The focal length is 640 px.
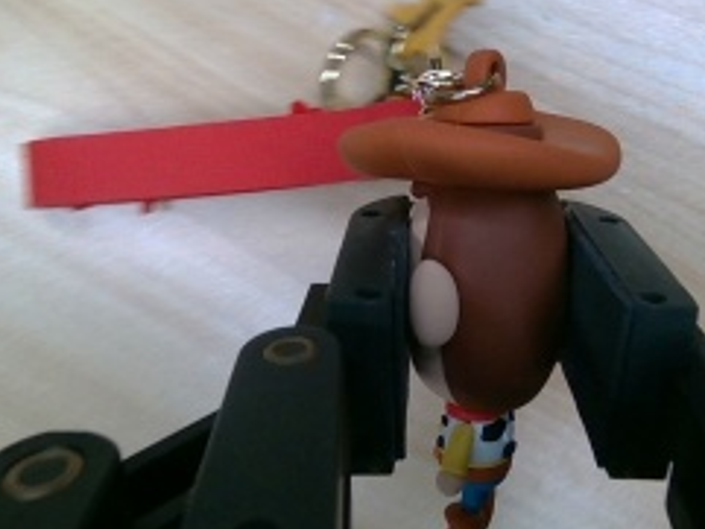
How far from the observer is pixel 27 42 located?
0.171 meters

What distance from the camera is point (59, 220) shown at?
0.176m

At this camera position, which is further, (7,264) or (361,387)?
(7,264)

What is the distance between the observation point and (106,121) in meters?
0.171

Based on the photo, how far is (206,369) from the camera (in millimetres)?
175

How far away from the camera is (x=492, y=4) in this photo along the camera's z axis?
6.04 inches

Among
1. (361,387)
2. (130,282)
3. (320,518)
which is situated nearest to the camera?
(320,518)

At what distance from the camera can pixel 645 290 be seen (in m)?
0.073

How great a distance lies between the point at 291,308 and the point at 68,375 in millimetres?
63

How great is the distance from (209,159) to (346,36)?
1.81 inches

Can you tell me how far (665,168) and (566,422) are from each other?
71 millimetres

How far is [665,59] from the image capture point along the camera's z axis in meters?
0.149

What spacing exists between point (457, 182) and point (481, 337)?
2.2 cm

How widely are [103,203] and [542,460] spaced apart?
0.425 ft

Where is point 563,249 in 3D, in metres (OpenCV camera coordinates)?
(0.031, -0.002, 0.091)

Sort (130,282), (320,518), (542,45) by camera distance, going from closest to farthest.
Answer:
(320,518) → (542,45) → (130,282)

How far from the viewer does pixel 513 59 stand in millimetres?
154

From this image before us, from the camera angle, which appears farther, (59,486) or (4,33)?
(4,33)

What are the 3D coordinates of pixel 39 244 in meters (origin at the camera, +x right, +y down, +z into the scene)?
(-0.081, -0.006, 0.177)

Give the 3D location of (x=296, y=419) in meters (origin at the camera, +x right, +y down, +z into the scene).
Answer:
(-0.005, 0.015, 0.062)

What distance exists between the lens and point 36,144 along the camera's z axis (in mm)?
159

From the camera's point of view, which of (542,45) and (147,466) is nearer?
(147,466)
